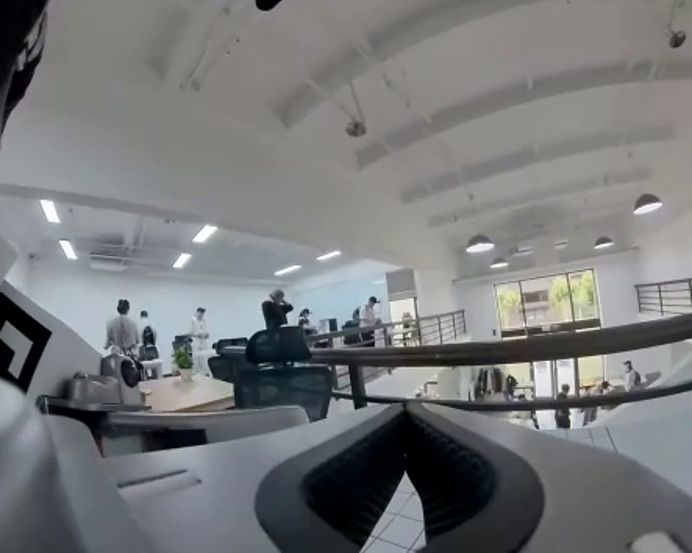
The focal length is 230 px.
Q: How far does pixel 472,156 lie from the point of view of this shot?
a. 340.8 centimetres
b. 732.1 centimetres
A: a. 340.8 centimetres
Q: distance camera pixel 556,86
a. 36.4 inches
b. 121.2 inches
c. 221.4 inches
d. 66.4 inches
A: d. 66.4 inches
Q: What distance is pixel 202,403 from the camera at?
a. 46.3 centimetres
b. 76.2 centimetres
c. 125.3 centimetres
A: c. 125.3 centimetres
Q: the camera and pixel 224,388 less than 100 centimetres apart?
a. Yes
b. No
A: b. No
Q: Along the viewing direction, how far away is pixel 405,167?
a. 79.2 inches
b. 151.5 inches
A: b. 151.5 inches
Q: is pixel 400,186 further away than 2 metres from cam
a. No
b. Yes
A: b. Yes
